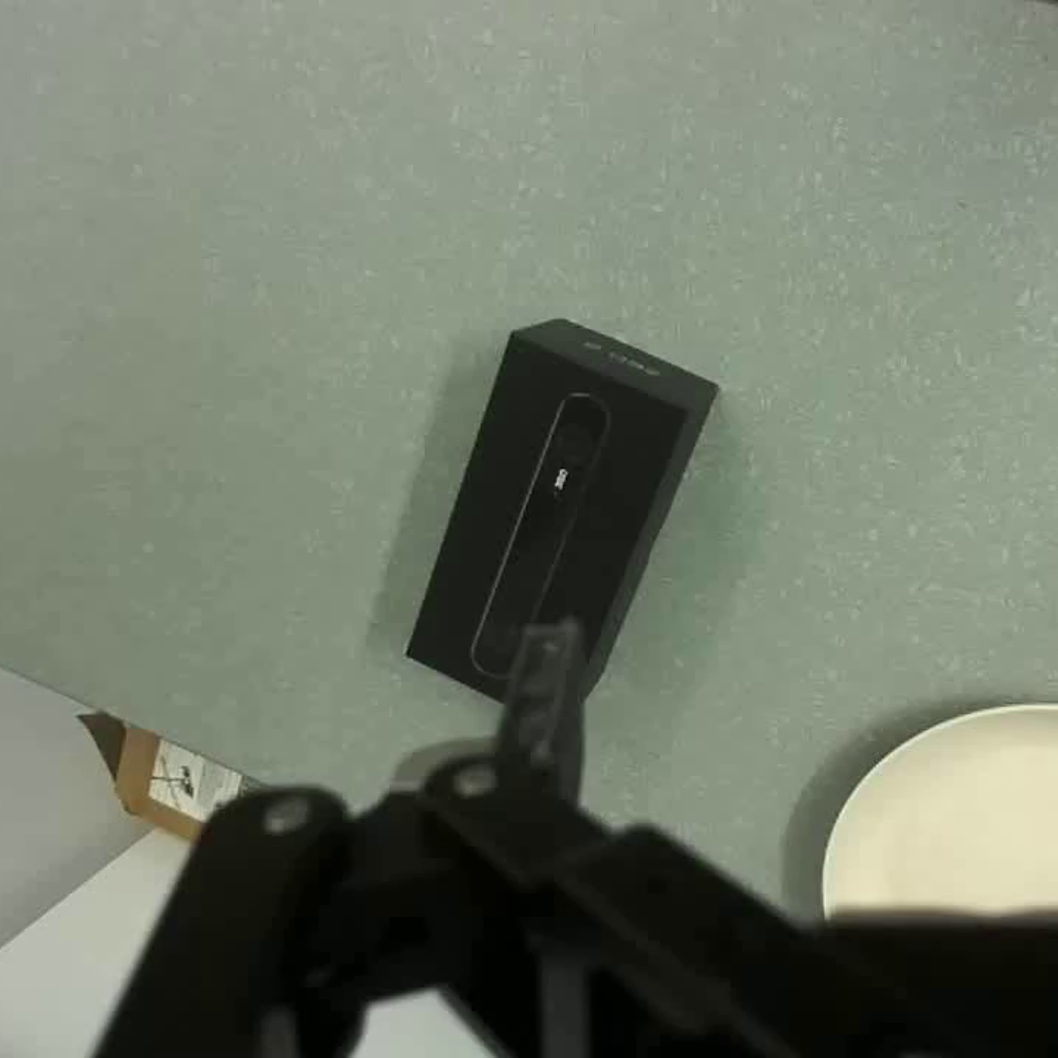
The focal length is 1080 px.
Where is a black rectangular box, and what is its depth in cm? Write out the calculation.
Location: (562, 498)
Edge pixels: (479, 693), (622, 343)
Size in pixels = sqrt((622 - 479)^2 + (693 - 343)^2) = 378 px
Real size ≈ 21.4 cm
Distance = focal length * real size / size in pixels = 1080 * 21.4 / 378 = 61.1 cm
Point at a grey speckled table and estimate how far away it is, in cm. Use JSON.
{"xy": [957, 366], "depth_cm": 57.2}
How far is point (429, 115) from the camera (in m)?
0.614
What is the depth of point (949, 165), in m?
0.546
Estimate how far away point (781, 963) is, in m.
0.082
